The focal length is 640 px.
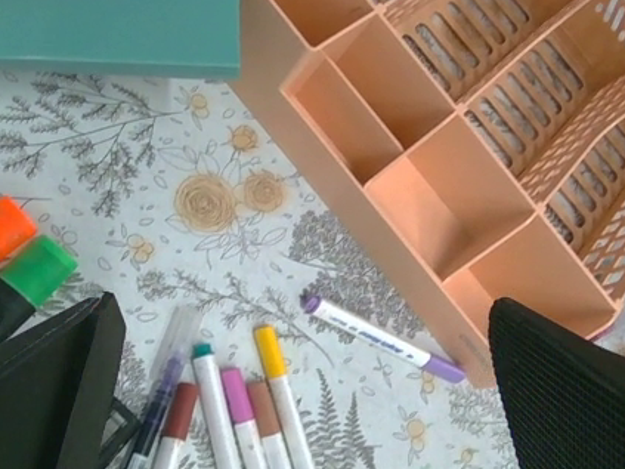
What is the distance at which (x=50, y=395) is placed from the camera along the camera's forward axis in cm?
10.9

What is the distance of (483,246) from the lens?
0.412m

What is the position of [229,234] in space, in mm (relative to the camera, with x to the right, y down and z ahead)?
(-52, 0, 400)

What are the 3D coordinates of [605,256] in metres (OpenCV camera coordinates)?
(0.219, 0.017, 0.475)

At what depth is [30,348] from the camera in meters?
0.106

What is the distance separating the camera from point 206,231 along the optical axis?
39.4cm

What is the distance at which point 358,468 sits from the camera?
0.390 metres

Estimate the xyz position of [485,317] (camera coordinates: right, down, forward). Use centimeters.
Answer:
(12.6, 6.0, 46.3)

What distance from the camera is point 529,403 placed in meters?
0.121

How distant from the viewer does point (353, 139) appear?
1.389 feet

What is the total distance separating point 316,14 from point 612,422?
0.378 metres

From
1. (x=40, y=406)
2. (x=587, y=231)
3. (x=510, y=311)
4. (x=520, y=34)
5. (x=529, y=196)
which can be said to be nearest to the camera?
(x=40, y=406)

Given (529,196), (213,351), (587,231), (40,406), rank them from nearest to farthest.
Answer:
1. (40,406)
2. (213,351)
3. (529,196)
4. (587,231)

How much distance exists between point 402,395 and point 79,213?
0.232 meters

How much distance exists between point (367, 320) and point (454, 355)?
0.074 m

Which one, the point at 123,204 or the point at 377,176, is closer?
the point at 123,204

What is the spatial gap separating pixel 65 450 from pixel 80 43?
24.7 centimetres

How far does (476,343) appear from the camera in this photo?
41.4cm

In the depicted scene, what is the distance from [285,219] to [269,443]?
0.463 ft

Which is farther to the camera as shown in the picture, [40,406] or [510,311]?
[510,311]

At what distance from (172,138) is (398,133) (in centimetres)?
15.3

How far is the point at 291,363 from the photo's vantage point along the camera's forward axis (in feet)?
1.286

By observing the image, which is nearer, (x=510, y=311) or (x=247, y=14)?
(x=510, y=311)
